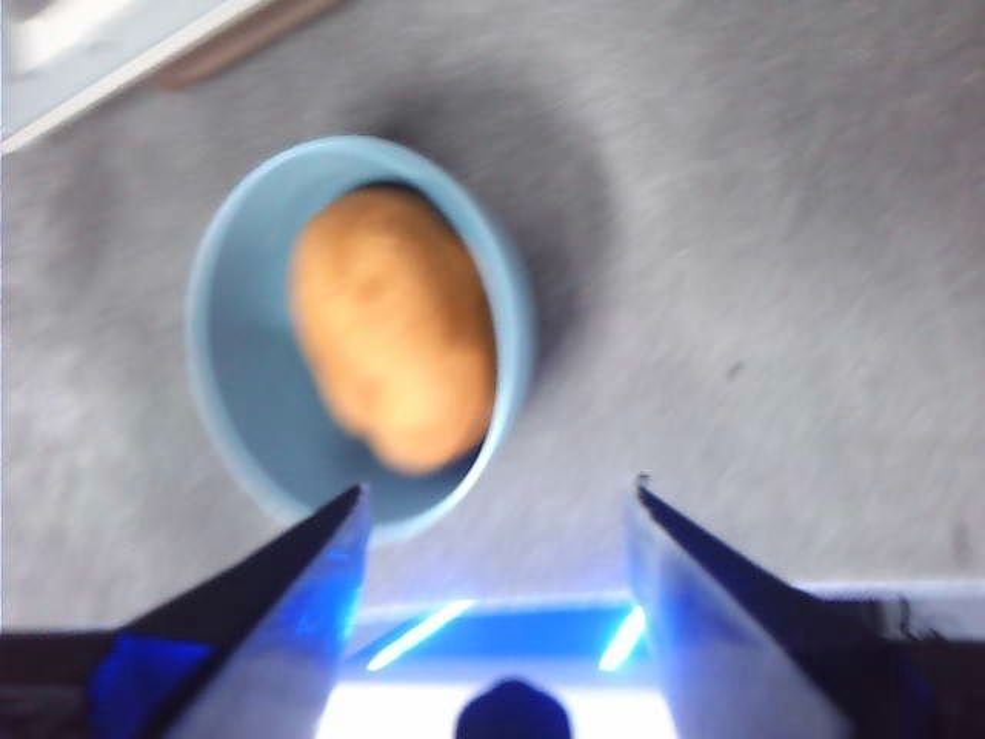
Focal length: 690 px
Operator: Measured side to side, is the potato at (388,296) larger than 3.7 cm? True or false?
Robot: True.
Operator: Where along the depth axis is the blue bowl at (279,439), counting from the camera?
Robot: 24.4 cm.
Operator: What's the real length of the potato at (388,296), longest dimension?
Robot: 9.0 cm.
